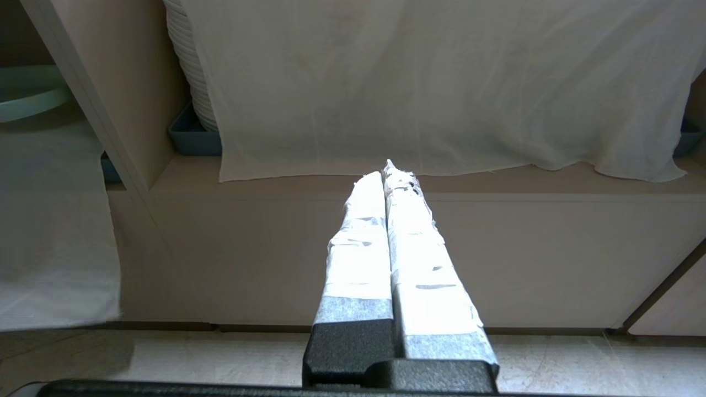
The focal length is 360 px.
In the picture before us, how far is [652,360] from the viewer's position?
2.212 ft

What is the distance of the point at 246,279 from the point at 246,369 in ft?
0.724

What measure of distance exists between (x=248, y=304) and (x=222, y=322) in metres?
0.100

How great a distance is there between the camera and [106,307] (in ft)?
1.817

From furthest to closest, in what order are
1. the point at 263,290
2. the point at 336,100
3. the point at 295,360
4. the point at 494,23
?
1. the point at 295,360
2. the point at 263,290
3. the point at 336,100
4. the point at 494,23

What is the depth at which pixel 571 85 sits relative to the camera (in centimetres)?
45.9

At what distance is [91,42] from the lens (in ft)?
1.244

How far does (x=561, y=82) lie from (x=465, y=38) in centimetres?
14.5

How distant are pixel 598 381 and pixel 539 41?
2.033ft

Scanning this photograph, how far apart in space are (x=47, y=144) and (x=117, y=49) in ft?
0.552

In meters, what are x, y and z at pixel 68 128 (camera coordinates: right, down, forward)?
(-0.380, -0.097, 0.468)

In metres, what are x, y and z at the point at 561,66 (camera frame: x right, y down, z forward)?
(0.264, -0.171, 0.446)

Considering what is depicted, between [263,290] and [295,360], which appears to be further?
[295,360]

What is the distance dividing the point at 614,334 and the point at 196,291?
81.6 centimetres

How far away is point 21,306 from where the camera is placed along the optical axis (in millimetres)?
544

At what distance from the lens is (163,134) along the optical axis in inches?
20.22

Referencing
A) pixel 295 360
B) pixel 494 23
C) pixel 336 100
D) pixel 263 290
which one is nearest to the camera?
pixel 494 23

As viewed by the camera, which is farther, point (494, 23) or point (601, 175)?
point (601, 175)

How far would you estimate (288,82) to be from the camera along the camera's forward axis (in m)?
0.465

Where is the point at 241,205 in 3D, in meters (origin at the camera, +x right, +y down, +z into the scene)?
(-0.157, 0.007, 0.495)

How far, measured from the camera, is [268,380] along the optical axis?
689 mm

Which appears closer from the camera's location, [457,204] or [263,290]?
[457,204]

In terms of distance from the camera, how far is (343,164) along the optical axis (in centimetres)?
51.0
